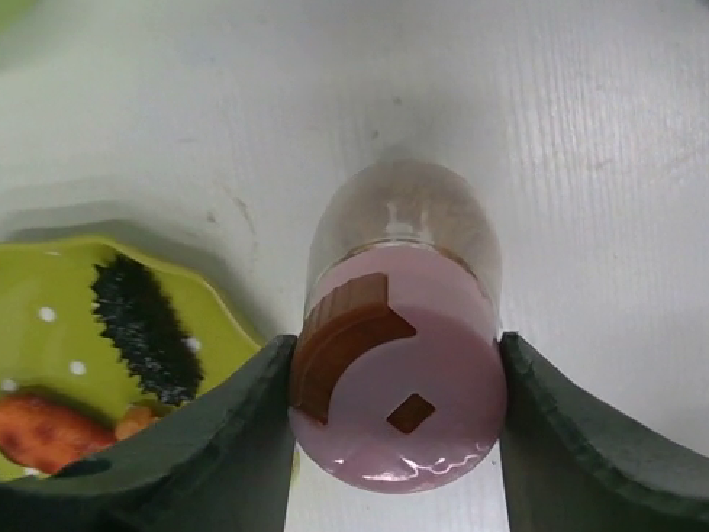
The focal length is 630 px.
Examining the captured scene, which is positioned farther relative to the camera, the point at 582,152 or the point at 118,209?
the point at 118,209

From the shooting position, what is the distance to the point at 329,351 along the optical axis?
4.70 inches

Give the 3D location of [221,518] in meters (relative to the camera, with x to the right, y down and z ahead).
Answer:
(-0.017, 0.032, 0.080)

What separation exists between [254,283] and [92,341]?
0.09m

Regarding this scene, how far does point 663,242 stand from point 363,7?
16.4 centimetres

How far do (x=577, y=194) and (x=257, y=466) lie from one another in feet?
0.70

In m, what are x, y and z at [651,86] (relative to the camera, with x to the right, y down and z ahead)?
(0.124, -0.075, 0.250)

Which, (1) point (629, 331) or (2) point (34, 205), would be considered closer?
(1) point (629, 331)

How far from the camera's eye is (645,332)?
278 mm

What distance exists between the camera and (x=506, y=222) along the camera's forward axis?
275 mm

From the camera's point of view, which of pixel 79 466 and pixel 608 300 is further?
pixel 608 300

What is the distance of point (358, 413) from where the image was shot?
4.74 inches

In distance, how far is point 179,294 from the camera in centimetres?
29.5

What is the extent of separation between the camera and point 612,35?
248mm

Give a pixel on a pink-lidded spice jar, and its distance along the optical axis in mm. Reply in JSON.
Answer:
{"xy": [399, 405], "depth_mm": 120}

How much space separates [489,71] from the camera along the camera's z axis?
26.0cm

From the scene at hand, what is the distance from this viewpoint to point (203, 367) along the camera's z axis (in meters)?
0.30

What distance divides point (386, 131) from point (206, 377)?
14.5 cm
